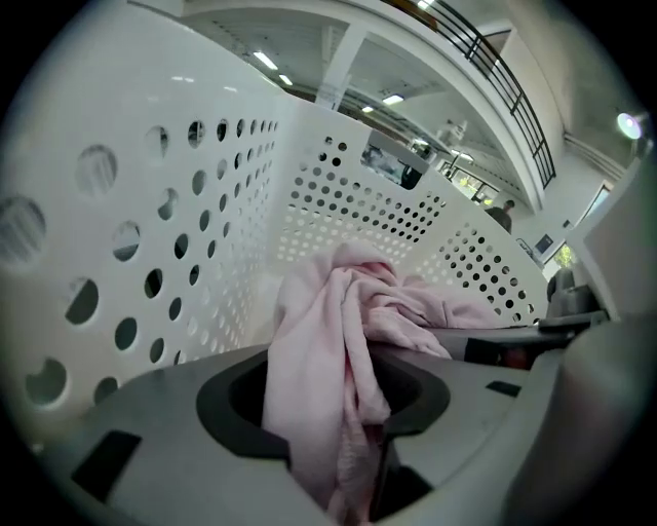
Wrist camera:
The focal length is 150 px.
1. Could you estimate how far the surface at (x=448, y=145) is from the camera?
1.691 m
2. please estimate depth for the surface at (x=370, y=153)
1.819 m
